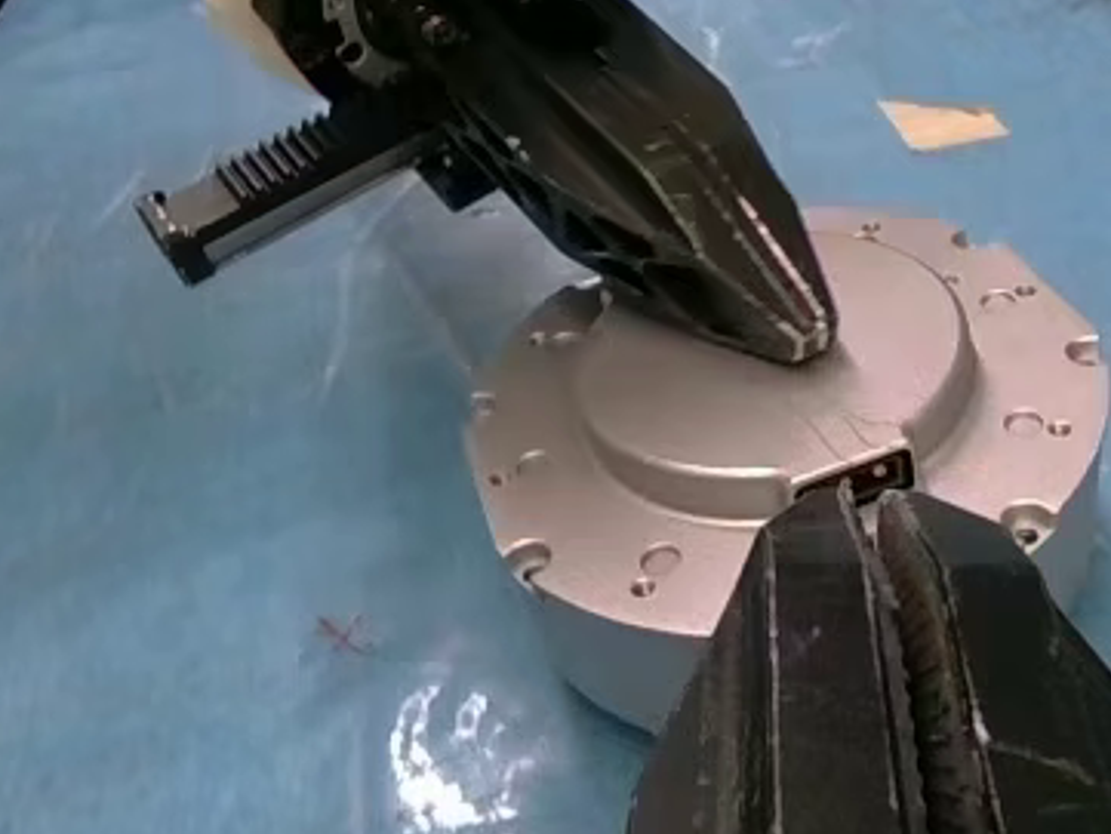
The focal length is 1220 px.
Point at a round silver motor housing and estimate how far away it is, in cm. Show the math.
Position in the image: (635, 447)
Opposite edges: (497, 541), (1101, 360)
Span in the image = sqrt((1101 - 497)**2 + (541 - 360)**2) = 631 px
Real span ~ 9.0 cm
Depth = focal length * real span / span in the image = 1220 * 9.0 / 631 = 17.4 cm
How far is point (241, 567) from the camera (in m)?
0.226
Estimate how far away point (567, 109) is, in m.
0.167
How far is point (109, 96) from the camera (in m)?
0.393
